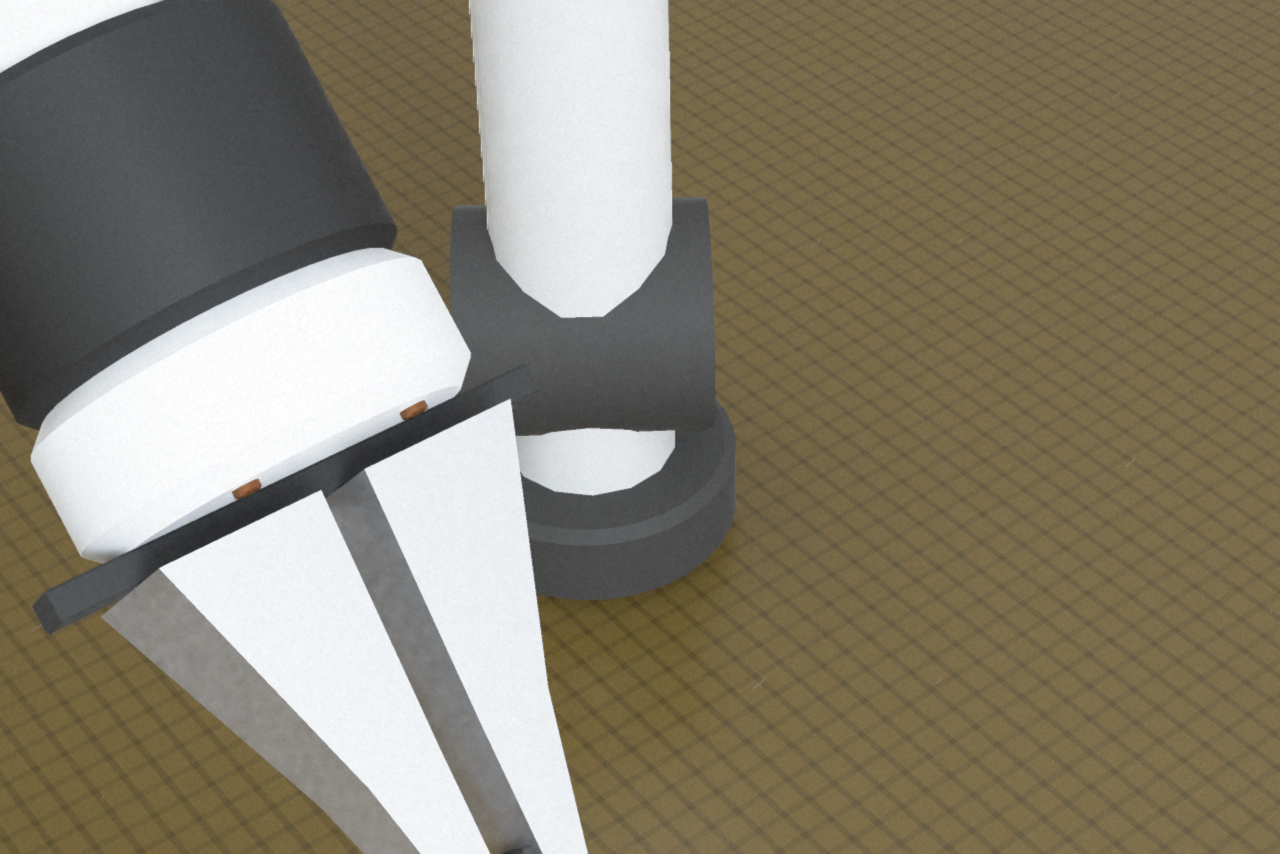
[request] Under 2 m from the camera, the surface at (658,203)?
[reply] Yes.
[request] Please report the distance between the lens and the surface at (443,290).
[reply] Approximately 1.010 m.
[request] From the camera's point of view, is the surface at (370,576) or the surface at (649,498) farther away?
[reply] The surface at (649,498).
[request] camera to the surface at (637,723) distance pls
[reply] Approximately 0.818 m.
[request] From where this photo was taken, how far away is the surface at (487,312)?
[reply] Approximately 0.803 m.
[request] Depth to the surface at (1055,114), please.
[reply] Approximately 1.102 m.
